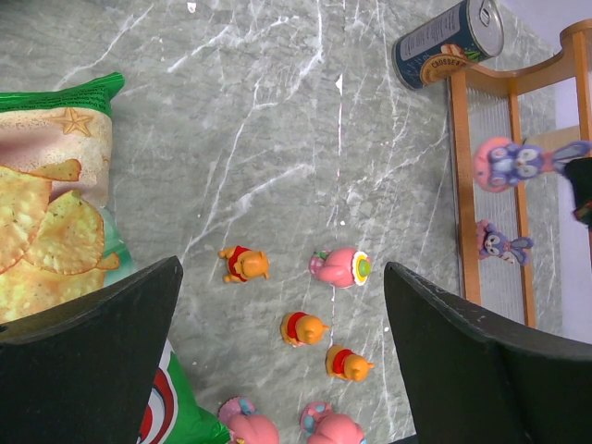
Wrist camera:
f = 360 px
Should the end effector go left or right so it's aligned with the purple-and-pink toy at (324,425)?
Right

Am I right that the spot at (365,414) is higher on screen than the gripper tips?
No

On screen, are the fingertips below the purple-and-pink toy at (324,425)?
No

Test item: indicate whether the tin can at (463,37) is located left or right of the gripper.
Right

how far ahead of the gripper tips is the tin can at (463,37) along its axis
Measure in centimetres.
33.0 cm

